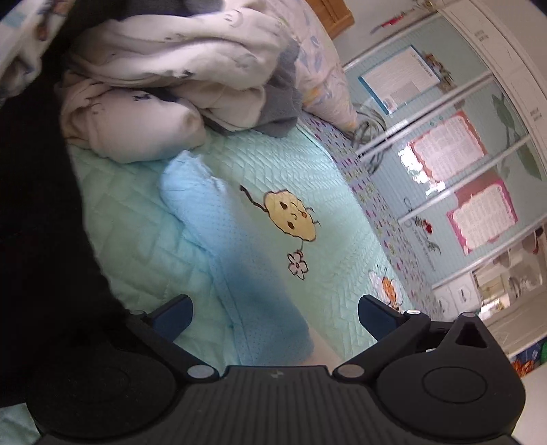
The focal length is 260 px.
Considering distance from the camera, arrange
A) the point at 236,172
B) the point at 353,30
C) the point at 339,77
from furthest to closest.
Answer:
the point at 353,30 > the point at 339,77 > the point at 236,172

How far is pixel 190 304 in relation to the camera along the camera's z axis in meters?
0.122

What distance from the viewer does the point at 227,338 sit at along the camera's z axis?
0.459 feet

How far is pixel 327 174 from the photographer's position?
18.83 inches

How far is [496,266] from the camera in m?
2.022

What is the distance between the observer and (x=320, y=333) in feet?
0.707

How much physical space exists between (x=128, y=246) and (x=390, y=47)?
7.932 ft

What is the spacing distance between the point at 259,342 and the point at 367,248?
0.361 m

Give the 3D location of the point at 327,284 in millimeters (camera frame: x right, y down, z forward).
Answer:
(55, 49, 269)

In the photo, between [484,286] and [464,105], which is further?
[484,286]

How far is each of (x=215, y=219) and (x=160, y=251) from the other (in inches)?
1.47

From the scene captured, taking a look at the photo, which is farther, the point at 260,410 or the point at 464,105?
the point at 464,105

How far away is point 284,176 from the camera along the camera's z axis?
32.2 centimetres

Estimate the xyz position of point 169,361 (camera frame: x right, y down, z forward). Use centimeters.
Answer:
(-3.0, 3.5, 6.2)

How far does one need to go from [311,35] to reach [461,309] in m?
2.394

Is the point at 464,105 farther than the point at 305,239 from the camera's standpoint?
Yes

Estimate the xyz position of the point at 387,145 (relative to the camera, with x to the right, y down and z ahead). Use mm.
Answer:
(911, -764, 1862)

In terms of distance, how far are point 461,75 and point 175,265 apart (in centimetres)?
243.8

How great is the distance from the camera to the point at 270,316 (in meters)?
0.149

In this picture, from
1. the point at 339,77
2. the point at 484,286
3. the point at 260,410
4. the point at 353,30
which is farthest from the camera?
the point at 484,286

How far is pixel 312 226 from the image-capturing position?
310 mm

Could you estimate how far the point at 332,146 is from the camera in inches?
30.29

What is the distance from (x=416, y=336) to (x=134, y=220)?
0.473 feet
